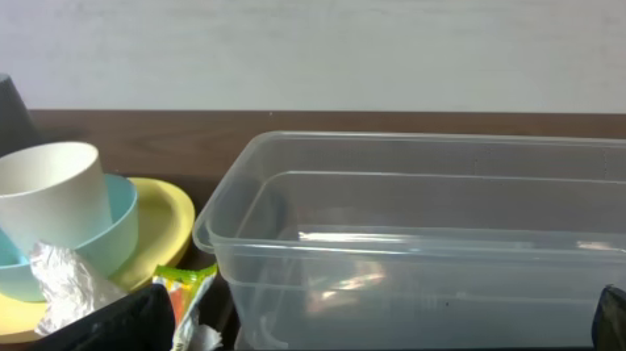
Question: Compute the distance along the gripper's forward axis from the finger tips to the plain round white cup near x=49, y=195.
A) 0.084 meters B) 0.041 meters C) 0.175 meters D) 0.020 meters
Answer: C

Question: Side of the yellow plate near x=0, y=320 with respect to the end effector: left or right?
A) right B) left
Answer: B

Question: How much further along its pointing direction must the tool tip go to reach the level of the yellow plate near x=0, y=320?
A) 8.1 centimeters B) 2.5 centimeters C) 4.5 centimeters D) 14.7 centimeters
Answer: D

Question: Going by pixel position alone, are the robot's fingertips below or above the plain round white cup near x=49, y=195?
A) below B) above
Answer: A

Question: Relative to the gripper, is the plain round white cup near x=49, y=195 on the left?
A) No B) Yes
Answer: B

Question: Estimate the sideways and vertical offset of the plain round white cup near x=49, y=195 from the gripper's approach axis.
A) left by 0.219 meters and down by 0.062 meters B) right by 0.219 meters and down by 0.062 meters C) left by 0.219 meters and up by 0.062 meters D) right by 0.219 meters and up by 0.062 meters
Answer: A

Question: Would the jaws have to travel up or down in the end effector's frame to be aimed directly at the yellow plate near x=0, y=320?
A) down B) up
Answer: A

